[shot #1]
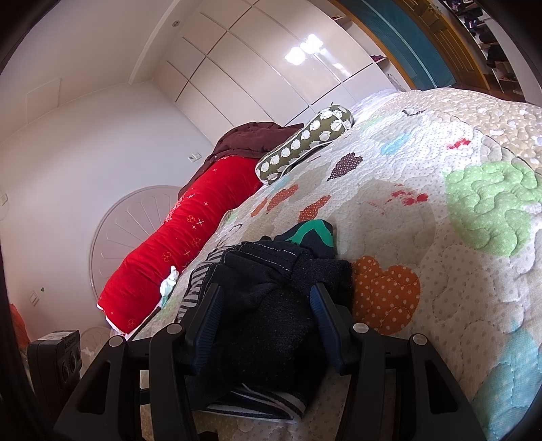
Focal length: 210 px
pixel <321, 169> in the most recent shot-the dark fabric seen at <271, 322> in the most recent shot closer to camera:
the dark fabric seen at <271, 322> in the most recent shot
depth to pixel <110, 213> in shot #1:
1301 mm
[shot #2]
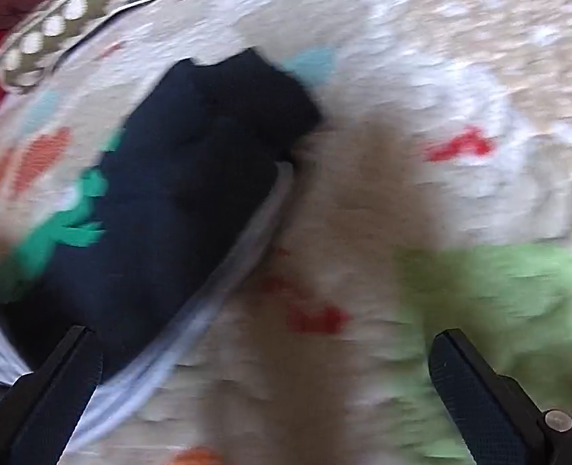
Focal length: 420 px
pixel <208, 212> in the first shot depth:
797 mm
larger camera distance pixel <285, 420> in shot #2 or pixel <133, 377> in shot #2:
pixel <133, 377> in shot #2
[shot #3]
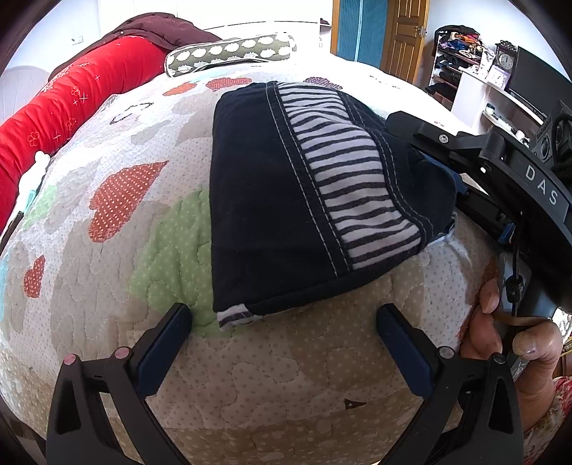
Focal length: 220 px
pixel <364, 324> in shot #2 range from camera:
117 mm
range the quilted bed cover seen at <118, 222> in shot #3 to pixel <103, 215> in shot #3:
26 mm
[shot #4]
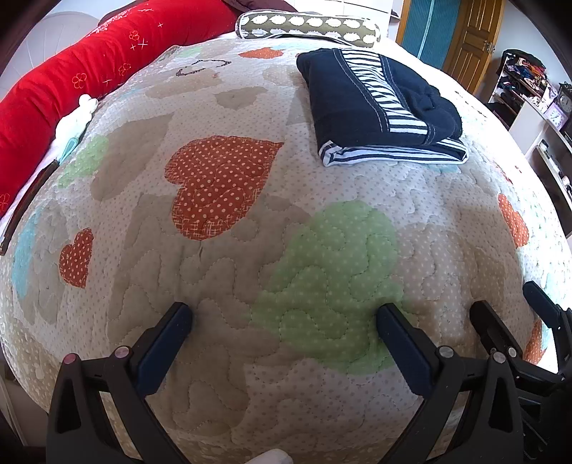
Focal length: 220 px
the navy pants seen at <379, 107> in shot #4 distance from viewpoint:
121 mm
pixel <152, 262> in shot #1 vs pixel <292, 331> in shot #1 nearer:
pixel <292, 331> in shot #1
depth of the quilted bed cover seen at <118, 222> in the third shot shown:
133 mm
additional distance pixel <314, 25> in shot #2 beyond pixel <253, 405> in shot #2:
100 mm
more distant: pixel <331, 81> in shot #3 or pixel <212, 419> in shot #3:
pixel <331, 81> in shot #3
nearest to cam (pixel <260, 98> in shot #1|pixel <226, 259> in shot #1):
pixel <226, 259> in shot #1
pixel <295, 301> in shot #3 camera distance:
84 mm
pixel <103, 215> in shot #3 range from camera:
137 mm
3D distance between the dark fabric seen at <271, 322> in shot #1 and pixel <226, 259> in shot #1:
69 mm
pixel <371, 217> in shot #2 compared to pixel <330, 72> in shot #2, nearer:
pixel <371, 217> in shot #2
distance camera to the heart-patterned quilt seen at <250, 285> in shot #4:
108 mm
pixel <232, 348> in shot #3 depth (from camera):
95 mm
